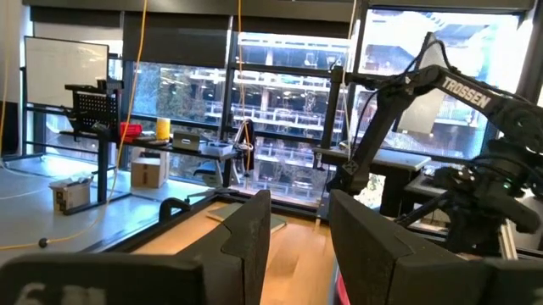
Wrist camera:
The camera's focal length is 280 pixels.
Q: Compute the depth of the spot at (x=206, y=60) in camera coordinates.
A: 297 cm
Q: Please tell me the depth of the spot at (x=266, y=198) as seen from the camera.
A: 10 cm
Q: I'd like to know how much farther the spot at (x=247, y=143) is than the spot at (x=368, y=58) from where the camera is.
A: 40 cm
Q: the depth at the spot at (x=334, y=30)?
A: 260 cm
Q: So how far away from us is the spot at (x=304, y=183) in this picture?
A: 283 cm
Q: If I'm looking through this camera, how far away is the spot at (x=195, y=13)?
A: 290 cm
